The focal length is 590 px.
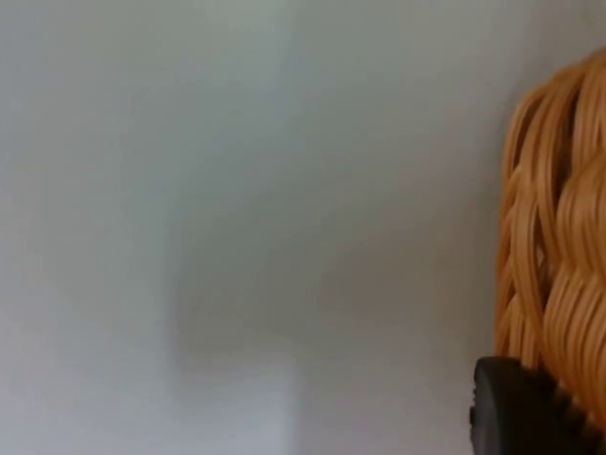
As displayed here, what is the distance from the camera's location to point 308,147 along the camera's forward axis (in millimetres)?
136

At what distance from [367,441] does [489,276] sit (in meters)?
0.05

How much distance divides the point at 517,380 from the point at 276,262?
5.9 cm

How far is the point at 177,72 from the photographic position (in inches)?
4.91

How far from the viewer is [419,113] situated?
0.465 ft

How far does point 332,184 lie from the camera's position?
0.14 meters

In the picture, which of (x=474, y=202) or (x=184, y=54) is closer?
(x=184, y=54)

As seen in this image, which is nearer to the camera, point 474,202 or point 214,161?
point 214,161

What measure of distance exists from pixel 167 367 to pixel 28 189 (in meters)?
0.05

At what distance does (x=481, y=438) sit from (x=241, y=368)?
5.7 centimetres

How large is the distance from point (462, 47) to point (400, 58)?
0.02m

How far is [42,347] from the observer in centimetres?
12.9

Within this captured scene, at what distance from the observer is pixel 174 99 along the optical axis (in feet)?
0.41

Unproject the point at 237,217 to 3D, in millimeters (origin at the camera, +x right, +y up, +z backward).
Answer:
(-15, 2, -134)

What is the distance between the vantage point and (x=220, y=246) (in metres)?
0.14

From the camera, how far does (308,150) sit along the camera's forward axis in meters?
0.14

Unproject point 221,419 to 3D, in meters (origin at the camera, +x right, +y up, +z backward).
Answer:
(-0.020, -0.046, -0.144)

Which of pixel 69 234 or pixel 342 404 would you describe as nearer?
pixel 69 234

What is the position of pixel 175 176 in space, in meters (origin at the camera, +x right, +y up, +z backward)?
(-0.027, 0.011, -0.129)

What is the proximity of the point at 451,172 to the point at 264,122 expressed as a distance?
4.9cm

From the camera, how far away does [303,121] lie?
13.4cm
